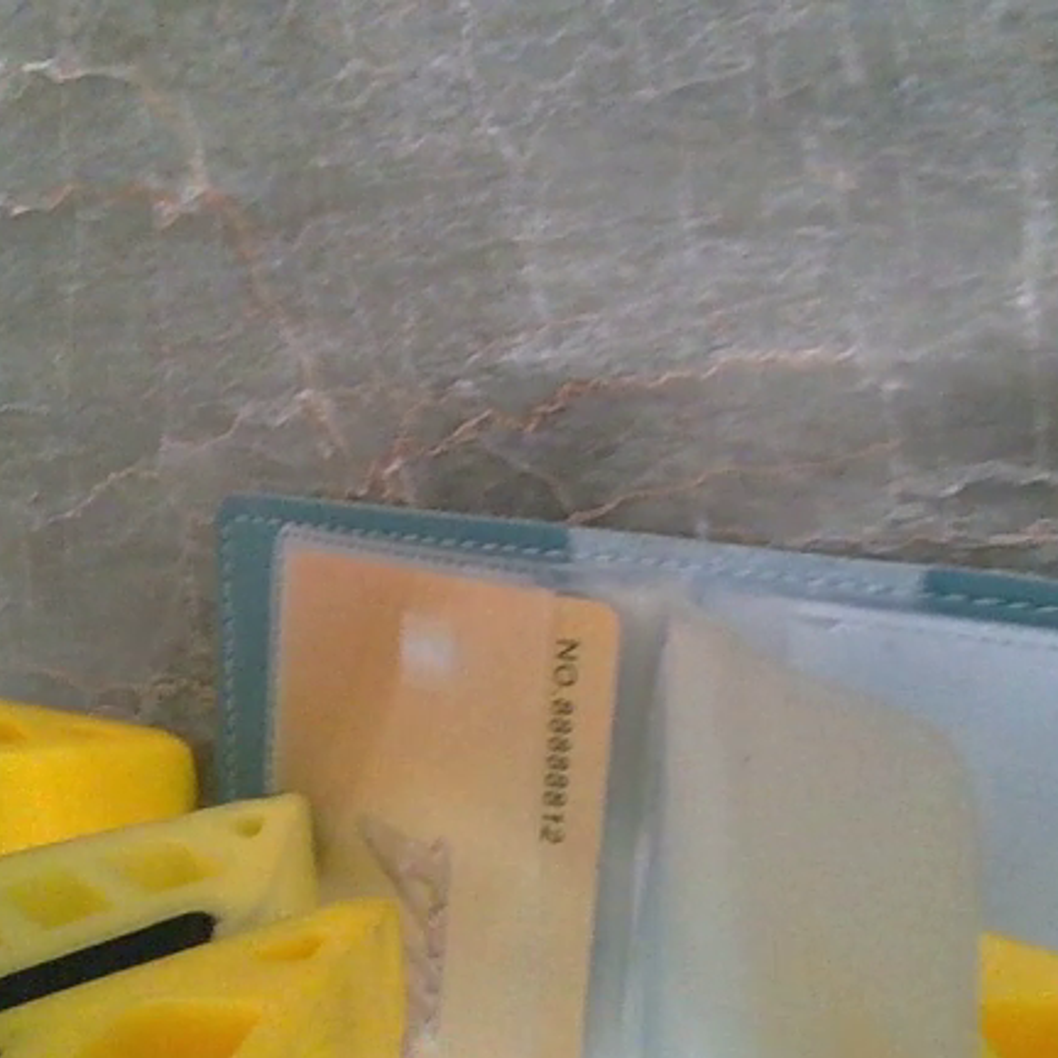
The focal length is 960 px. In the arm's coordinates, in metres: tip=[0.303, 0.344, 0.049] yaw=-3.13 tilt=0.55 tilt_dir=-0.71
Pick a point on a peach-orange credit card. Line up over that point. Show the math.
Peach-orange credit card: at (444, 699)
Where the gripper would land: (674, 872)
Offset right in the picture: about -0.032 m
Offset up in the picture: about 0.016 m
Picture right, in the arm's axes = (cos(yaw), sin(yaw)) = (cos(-3.13), sin(-3.13)) = (-1.000, -0.012)
Picture up, in the arm's axes = (-sin(yaw), cos(yaw)) = (0.012, -1.000)
Move = offset right * picture right + offset up * picture up = -0.032 * (-1.000, -0.012) + 0.016 * (0.012, -1.000) = (0.032, -0.016) m
New position = tip + move = (0.303, 0.344) + (0.032, -0.016) = (0.335, 0.328) m
Distance to move = sqrt(0.032^2 + (-0.016)^2) = 0.036 m
Lined up to begin with (within 0.02 m)? 0.036 >= 0.02, so no
